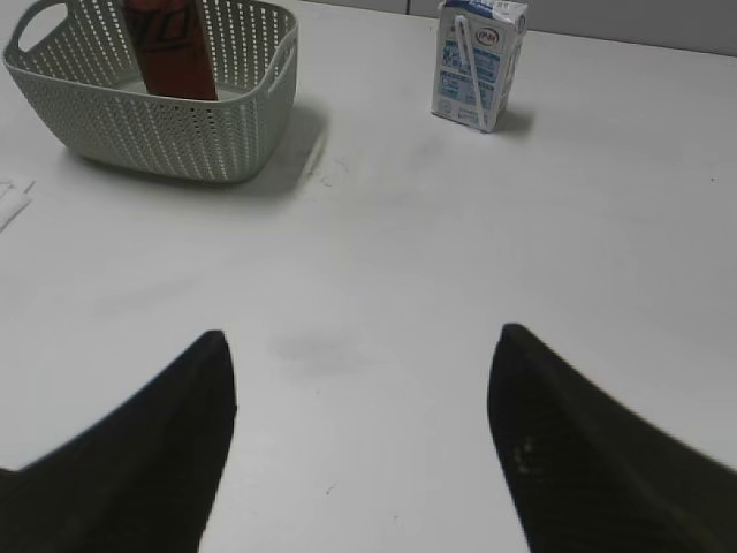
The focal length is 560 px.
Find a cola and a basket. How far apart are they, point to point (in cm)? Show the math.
Cola: at (171, 52), depth ≈ 41.4 cm
Basket: at (174, 131), depth ≈ 39.6 cm
Offset across the image ≈ 6.2 cm
Depth offset = 41.4 − 39.6 = 1.8 cm
Straight-line distance = √(offset across the image² + depth offset²) = √(6.2² + 1.8²) = 6.5 cm
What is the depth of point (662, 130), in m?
0.523
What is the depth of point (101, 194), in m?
0.445
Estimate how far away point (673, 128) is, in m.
0.525
